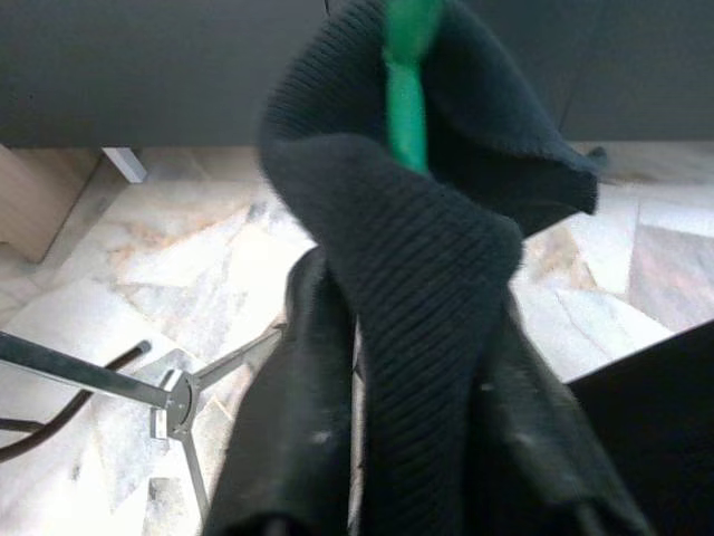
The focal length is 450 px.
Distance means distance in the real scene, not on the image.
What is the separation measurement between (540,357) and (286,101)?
63mm

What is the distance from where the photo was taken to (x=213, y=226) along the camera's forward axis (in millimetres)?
1021

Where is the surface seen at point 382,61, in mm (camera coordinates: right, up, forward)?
(5, 39, 81)

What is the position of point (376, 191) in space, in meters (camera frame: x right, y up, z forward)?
(0.003, 0.011, 0.060)

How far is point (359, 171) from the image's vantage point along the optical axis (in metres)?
0.06

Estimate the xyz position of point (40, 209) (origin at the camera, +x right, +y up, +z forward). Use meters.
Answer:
(-0.707, 0.143, 0.999)

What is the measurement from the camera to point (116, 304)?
0.94 metres

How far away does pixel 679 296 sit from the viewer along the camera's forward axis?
803 mm

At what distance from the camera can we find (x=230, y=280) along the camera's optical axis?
3.086 ft

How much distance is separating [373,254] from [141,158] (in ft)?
4.06

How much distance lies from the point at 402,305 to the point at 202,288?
941 millimetres

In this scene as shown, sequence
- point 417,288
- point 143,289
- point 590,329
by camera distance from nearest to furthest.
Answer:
1. point 417,288
2. point 590,329
3. point 143,289

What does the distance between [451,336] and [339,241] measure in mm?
20

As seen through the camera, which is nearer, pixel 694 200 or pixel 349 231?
pixel 349 231

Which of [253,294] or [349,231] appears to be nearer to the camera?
[349,231]

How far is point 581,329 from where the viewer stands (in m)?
0.80

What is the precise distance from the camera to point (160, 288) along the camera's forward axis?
952 mm

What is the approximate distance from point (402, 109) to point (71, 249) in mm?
1170

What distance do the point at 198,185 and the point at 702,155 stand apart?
3.747 feet

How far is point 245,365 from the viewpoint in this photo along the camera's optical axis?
83.6 centimetres

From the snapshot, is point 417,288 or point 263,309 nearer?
point 417,288

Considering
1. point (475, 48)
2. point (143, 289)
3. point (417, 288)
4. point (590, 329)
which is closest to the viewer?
point (417, 288)

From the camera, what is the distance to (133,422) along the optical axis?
2.645 ft
